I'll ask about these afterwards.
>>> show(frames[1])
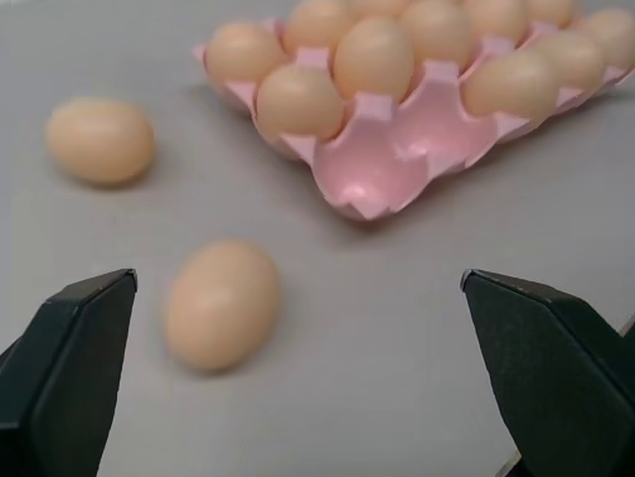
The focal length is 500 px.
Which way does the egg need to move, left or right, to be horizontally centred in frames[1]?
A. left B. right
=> B.
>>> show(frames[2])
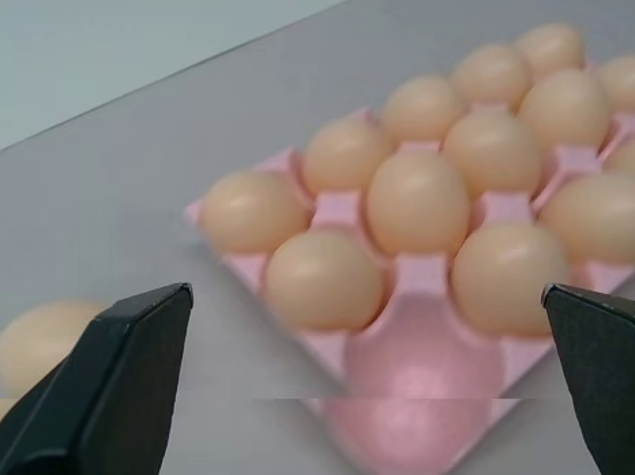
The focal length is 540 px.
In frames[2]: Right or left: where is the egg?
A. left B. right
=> B.
